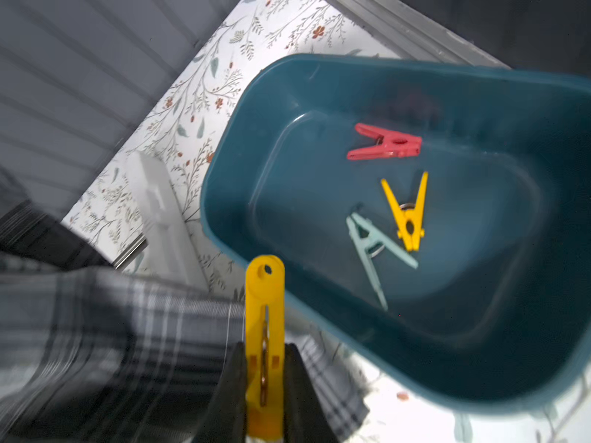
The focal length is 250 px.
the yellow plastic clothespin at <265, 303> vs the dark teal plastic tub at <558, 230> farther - The dark teal plastic tub
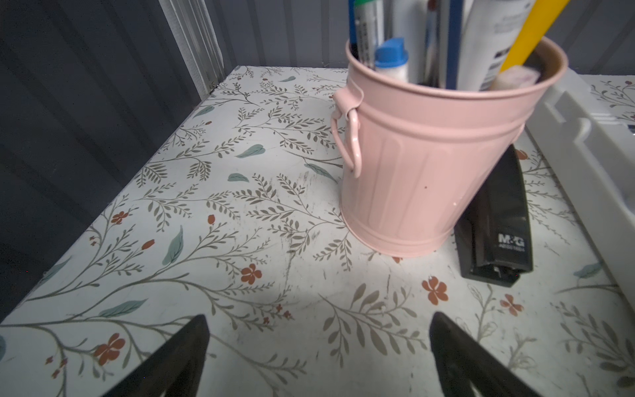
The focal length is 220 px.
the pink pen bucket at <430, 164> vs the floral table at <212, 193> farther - The floral table
